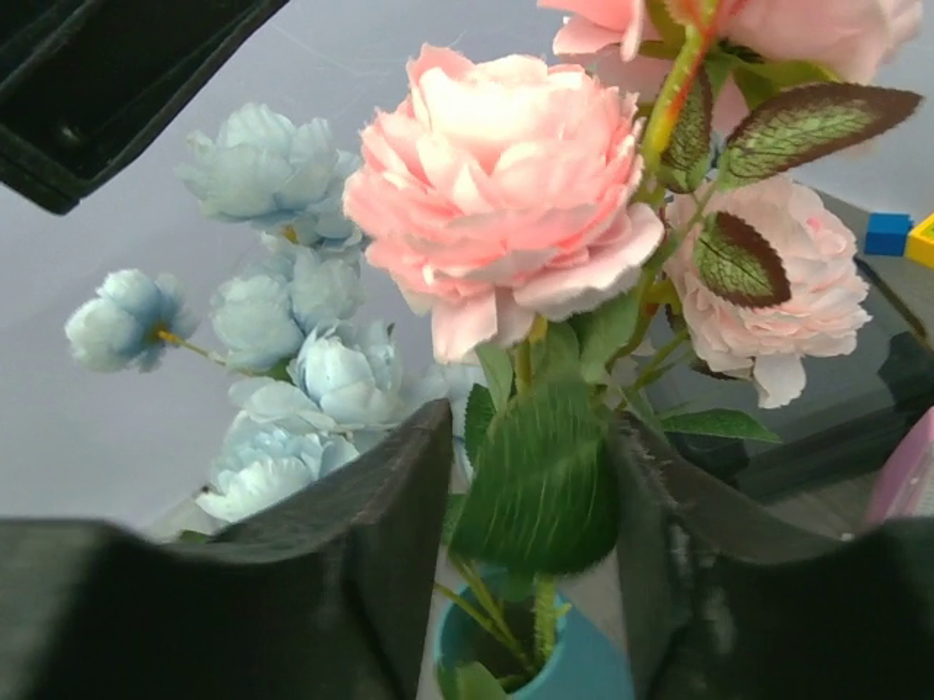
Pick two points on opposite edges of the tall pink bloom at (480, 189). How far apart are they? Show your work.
Actual size ≈ 6.1 cm
Endpoints: (371, 238), (635, 121)
Size in the image = √((635 - 371)² + (238 - 121)²) = 289 px
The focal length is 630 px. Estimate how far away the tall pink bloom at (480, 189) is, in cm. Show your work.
Distance = focal length × actual size / size in the image = 630 × 6.1 / 289 = 13.3 cm
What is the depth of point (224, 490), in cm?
23.4
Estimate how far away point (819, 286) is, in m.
0.175
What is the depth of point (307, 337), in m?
0.253
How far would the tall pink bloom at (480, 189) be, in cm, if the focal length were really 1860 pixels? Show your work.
Distance = focal length × actual size / size in the image = 1860 × 6.1 / 289 = 39.3 cm
